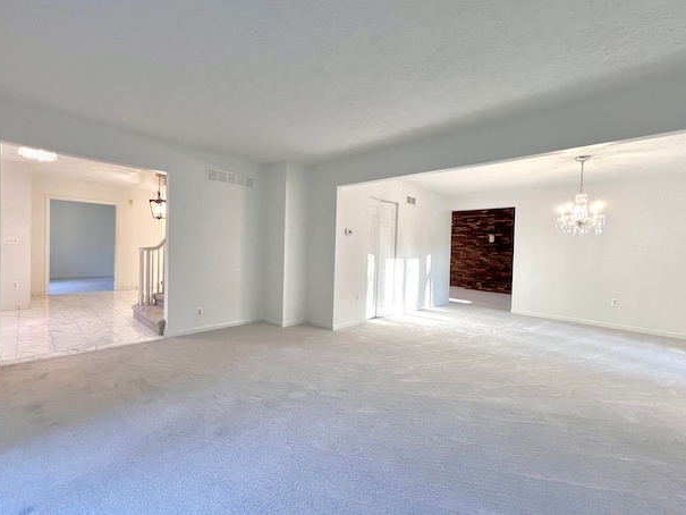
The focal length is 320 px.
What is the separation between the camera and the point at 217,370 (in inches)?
134

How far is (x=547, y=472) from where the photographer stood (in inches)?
77.0

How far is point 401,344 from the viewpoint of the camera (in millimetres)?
4507

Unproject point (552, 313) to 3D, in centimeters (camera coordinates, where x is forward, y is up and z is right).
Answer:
(652, -116, 433)

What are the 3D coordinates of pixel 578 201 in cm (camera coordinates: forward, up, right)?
(543, 96, 405)

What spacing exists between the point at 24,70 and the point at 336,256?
3809 mm

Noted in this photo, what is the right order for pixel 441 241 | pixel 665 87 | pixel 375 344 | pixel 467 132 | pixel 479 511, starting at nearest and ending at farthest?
1. pixel 479 511
2. pixel 665 87
3. pixel 467 132
4. pixel 375 344
5. pixel 441 241

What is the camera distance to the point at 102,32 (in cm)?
206

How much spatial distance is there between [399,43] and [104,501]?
10.2 feet

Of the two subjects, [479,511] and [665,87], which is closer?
[479,511]

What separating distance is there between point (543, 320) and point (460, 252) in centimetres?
569

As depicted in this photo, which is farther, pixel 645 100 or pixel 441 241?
pixel 441 241

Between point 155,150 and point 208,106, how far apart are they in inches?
62.8

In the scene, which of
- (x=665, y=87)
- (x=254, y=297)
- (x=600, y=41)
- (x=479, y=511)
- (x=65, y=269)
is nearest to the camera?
(x=479, y=511)

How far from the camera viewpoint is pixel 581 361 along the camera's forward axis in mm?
3963

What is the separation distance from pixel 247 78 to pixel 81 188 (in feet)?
24.9

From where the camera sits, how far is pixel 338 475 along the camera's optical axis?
6.22 ft

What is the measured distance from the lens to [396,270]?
661 cm

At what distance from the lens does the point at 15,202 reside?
6162 mm

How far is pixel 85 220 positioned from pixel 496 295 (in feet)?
45.4

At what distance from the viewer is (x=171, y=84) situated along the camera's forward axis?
2.72 metres

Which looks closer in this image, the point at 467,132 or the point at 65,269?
the point at 467,132

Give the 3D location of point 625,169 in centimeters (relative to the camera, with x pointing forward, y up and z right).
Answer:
(510, 142, 457)
